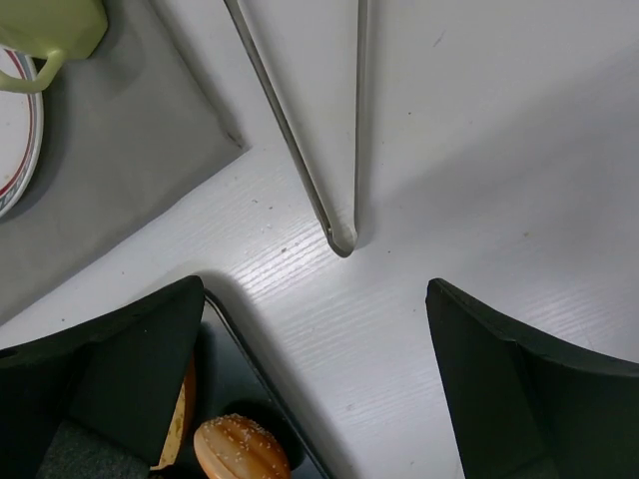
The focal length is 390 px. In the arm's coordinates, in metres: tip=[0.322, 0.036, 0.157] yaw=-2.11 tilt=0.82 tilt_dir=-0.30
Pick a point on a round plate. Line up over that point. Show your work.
Round plate: pixel (21, 110)
Spot straight below the gripper: (371, 247)
Offset right in the picture ≈ -0.292 m
Offset up in the picture ≈ 0.112 m
Picture right, in the arm's axes = (cos(yaw), sin(yaw)) = (cos(-2.11), sin(-2.11)) = (-0.513, -0.858)
Picture up, in the arm's axes = (-sin(yaw), cos(yaw)) = (0.858, -0.513)
Move = offset right * picture right + offset up * picture up = -0.292 * (-0.513, -0.858) + 0.112 * (0.858, -0.513) = (0.246, 0.193) m
Target = tip + move = (0.322, 0.036) + (0.246, 0.193) = (0.568, 0.229) m
Length of the move = sqrt(0.246^2 + 0.193^2) = 0.313 m
Lined up already (within 0.02 m)? 0.313 >= 0.02, so no
